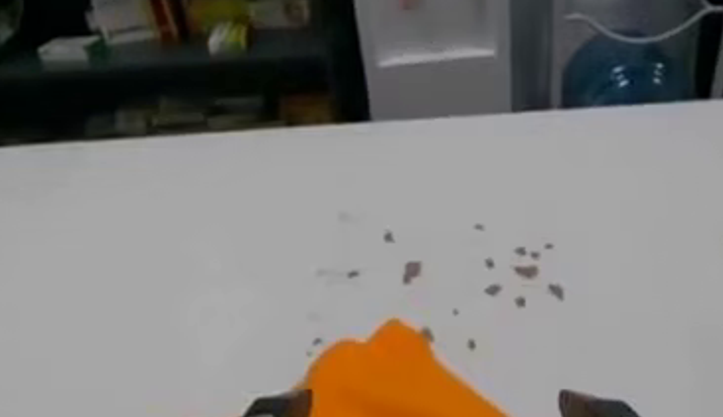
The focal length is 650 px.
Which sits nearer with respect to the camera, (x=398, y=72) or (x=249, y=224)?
(x=249, y=224)

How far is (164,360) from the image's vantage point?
0.296 meters

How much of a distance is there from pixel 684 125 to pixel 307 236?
23.4cm

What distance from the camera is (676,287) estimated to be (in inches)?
10.96

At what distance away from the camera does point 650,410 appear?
23.1 cm

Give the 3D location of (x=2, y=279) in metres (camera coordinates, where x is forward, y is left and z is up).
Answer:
(0.364, 0.196, -0.039)

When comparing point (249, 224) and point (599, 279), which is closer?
point (599, 279)

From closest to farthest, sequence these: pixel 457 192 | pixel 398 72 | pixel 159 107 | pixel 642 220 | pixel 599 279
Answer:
1. pixel 599 279
2. pixel 642 220
3. pixel 457 192
4. pixel 398 72
5. pixel 159 107

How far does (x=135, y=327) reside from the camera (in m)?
0.317

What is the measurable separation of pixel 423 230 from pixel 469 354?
88 millimetres

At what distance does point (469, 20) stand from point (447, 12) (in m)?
0.046

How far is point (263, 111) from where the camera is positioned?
5.341 ft

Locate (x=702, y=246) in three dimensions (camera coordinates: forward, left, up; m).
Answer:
(0.296, -0.162, -0.018)

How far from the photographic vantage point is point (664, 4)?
155.7 centimetres

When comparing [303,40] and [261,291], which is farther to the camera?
[303,40]

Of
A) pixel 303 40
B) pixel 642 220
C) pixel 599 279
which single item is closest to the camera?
pixel 599 279

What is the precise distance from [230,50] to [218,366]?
1261 mm

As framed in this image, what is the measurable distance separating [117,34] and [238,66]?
0.380 meters

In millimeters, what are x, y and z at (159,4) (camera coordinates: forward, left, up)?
(1608, 480, 482)

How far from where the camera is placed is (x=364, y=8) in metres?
1.286

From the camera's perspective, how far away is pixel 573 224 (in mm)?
325

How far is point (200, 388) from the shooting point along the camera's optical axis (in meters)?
0.279

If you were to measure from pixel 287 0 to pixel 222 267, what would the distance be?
1.309m
